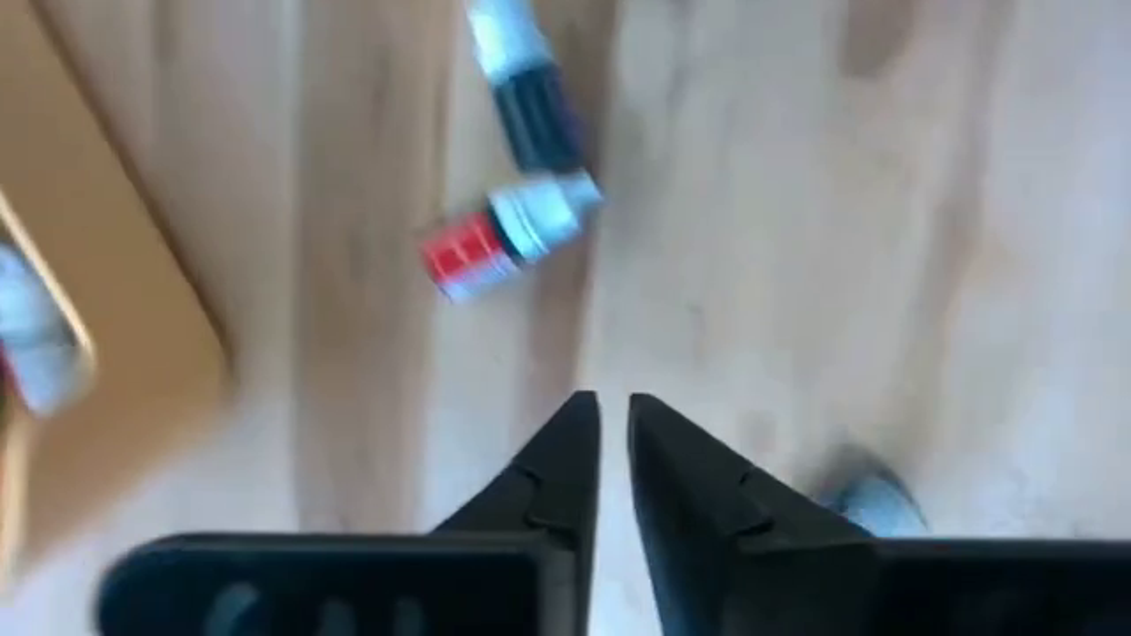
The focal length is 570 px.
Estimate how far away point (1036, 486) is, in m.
0.154
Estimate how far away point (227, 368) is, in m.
0.171
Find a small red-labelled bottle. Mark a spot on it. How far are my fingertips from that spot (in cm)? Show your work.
Where the fingertips would meet: pixel (622, 423), depth ≈ 11.0 cm
Small red-labelled bottle: pixel (504, 237), depth ≈ 14.2 cm
Forward = object depth − fingertip depth = 14.2 − 11.0 = 3.2 cm
Right of the fingertips ≈ -2.6 cm
Down from the fingertips ≈ -4.0 cm
Distance = √(forward² + right² + down²) = √(3.2² + (-2.6)² + (-4.0)²) = 5.7 cm
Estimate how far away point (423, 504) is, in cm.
17.3
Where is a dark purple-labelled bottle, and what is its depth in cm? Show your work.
Location: (513, 45)
Edges: (494, 96), (559, 73)
Apparent size = √((559 − 494)² + (96 − 73)²) = 69 px
Actual size ≈ 1.7 cm
Depth = focal length × actual size / apparent size = 570 × 1.7 / 69 = 14.0 cm
